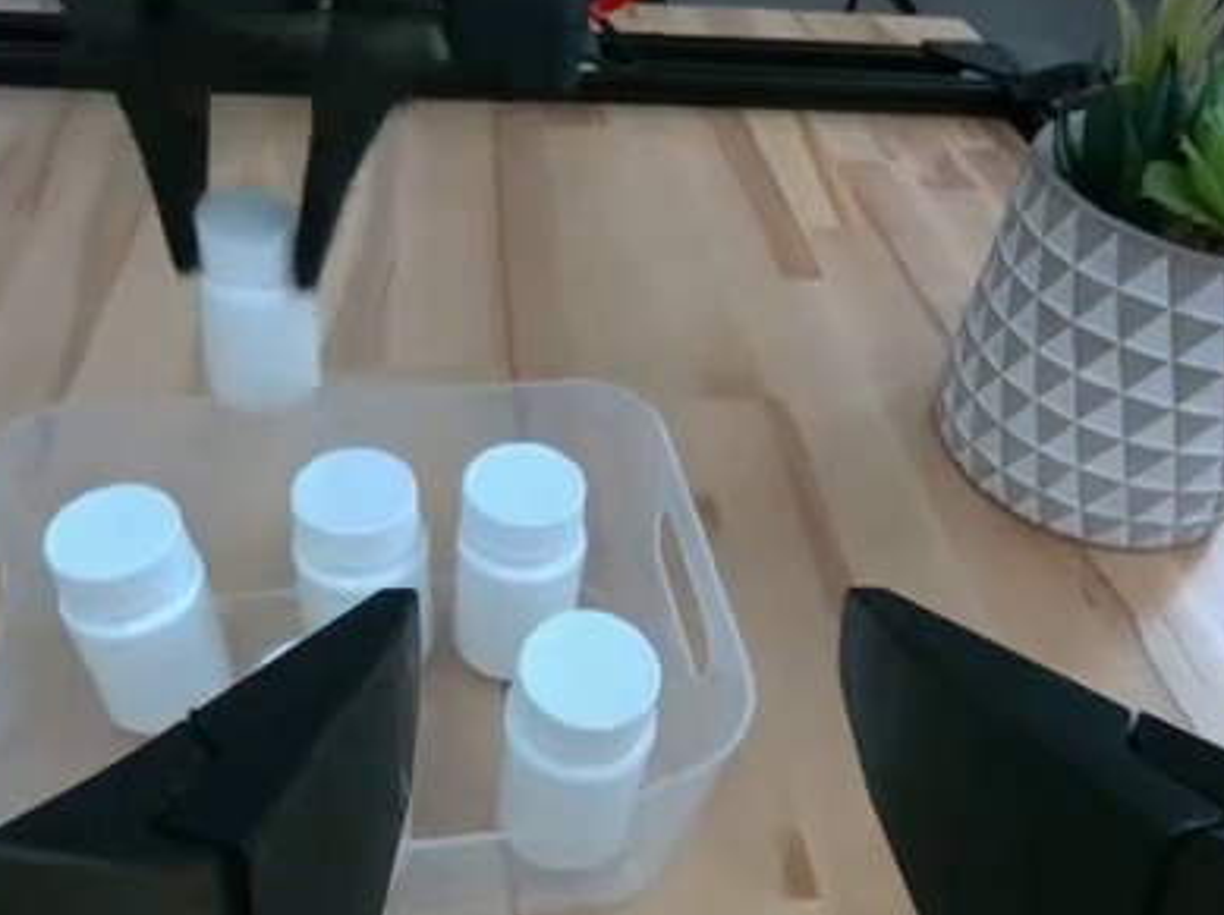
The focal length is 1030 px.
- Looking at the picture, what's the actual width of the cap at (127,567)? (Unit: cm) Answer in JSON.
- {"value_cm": 3.5}
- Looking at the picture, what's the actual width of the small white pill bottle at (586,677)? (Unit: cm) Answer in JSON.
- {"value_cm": 3.7}
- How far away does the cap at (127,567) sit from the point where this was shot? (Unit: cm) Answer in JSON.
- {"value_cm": 26.9}
